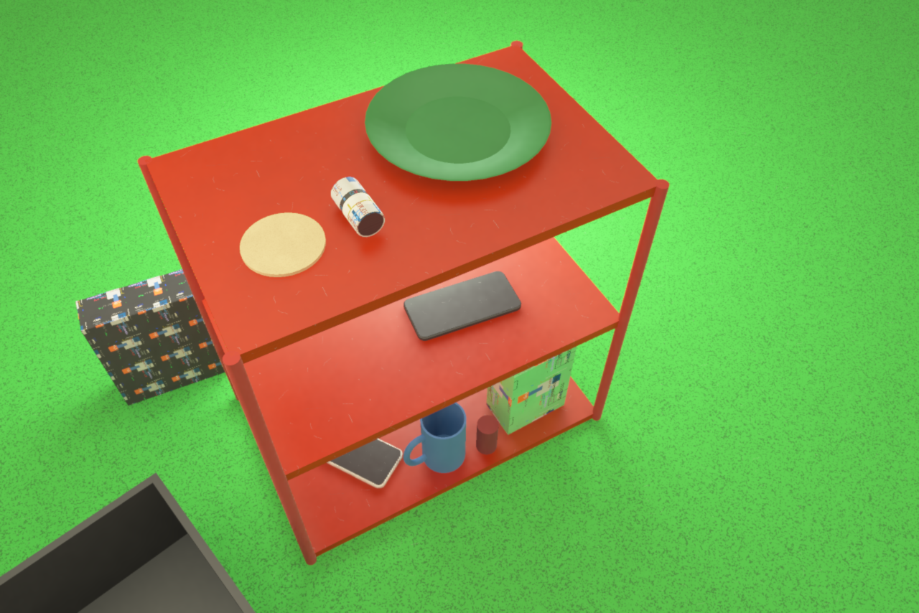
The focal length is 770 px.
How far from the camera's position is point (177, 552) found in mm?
1101

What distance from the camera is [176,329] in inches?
46.19

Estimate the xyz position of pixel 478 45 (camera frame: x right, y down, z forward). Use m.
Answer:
(0.047, -0.650, 1.910)

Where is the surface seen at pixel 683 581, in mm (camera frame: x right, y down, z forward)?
(316, 389, 1082)

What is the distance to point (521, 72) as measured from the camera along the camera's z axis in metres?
0.983

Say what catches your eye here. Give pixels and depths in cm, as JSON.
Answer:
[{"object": "battery", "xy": [357, 207], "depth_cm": 78.2}, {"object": "phone", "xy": [461, 305], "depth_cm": 104.7}]

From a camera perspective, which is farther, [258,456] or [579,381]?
[579,381]

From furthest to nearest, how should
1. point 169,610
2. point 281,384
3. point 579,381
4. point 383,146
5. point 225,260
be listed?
point 579,381, point 169,610, point 281,384, point 383,146, point 225,260

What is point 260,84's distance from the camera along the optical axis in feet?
5.917

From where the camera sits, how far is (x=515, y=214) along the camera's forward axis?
0.822 metres

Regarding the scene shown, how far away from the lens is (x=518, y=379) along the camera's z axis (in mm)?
1092

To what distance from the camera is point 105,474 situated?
1179 millimetres

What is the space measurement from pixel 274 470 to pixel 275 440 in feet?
0.224

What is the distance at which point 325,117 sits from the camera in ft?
3.030

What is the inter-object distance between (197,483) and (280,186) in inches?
21.83

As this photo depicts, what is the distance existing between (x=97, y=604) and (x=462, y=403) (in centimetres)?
59.5

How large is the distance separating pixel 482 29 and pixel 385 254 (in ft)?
4.414

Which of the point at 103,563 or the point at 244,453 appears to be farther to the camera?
the point at 244,453
